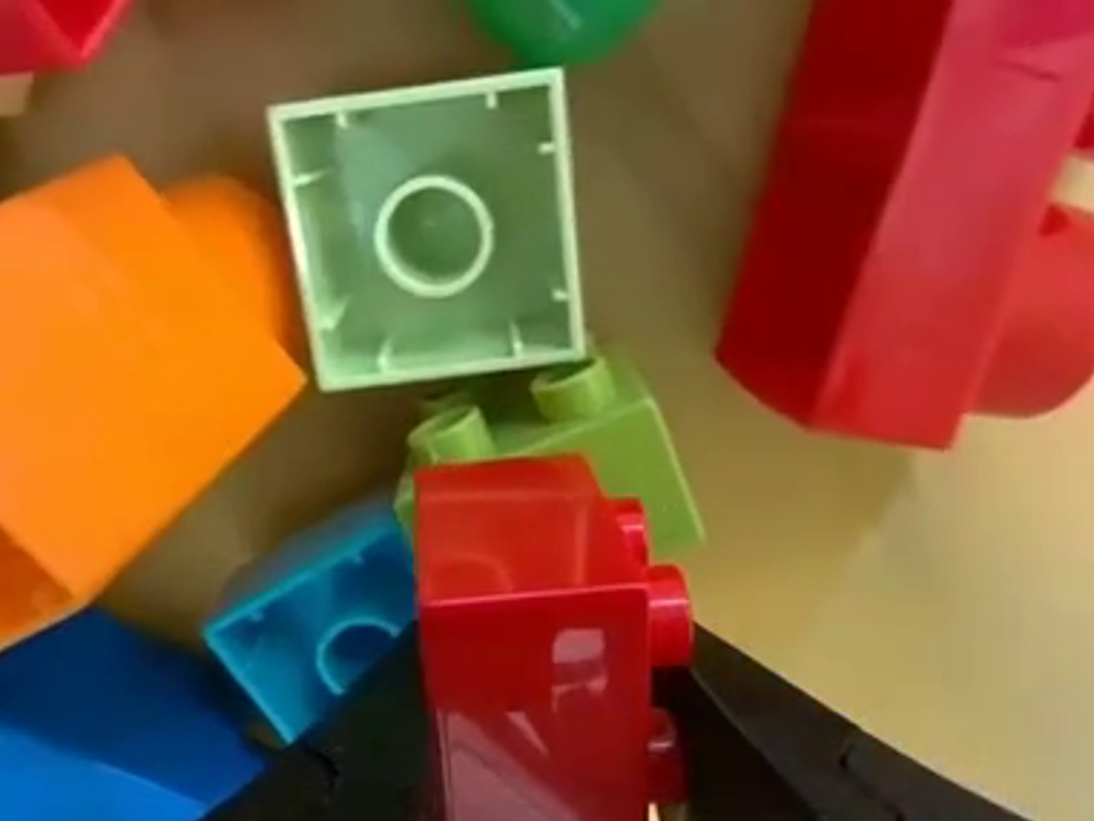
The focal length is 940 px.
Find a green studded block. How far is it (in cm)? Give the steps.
Location: (429, 167)
Edge pixels: (415, 89), (454, 377)
Apparent span = sqrt((454 - 415)**2 + (377 - 89)**2) = 291 px
Physical span ~ 3.0 cm
Distance = focal length * physical span / apparent span = 940 * 3.0 / 291 = 9.7 cm
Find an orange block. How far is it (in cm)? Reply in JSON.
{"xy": [18, 386], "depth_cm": 7.7}
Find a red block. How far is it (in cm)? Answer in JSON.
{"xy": [926, 314], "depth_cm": 9.5}
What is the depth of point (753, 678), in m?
0.087
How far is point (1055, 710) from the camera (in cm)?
15.3
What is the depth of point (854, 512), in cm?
13.9
